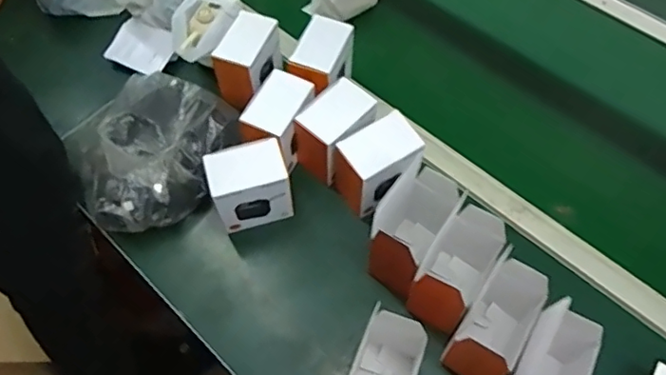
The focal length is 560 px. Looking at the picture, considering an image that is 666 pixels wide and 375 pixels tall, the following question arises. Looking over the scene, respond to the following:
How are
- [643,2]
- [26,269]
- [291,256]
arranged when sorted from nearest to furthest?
[291,256], [26,269], [643,2]

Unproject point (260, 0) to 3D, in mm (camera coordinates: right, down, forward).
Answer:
(-123, -314, 928)

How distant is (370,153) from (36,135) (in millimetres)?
459

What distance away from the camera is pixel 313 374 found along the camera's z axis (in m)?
0.721

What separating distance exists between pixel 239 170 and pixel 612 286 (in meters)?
0.499

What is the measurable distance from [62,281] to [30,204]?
21.3 cm

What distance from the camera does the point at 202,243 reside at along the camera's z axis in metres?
0.753

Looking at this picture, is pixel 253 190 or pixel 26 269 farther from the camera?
pixel 26 269

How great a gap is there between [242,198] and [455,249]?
11.15 inches

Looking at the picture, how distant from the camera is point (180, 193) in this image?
76.3 centimetres

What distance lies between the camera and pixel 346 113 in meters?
0.739

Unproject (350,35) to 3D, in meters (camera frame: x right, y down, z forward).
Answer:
(0.023, -0.218, 0.803)

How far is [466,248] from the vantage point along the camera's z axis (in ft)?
2.408

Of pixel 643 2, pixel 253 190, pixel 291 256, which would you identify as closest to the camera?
pixel 253 190

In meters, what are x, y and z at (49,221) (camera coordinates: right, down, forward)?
(-0.468, 0.056, 0.903)

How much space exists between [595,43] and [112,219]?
958mm

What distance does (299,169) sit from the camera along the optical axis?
0.808 metres

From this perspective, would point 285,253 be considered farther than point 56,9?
No

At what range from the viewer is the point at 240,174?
0.692m

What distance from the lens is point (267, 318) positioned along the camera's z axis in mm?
746

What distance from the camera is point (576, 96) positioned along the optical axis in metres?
1.177

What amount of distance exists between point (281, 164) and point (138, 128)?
25.4 cm
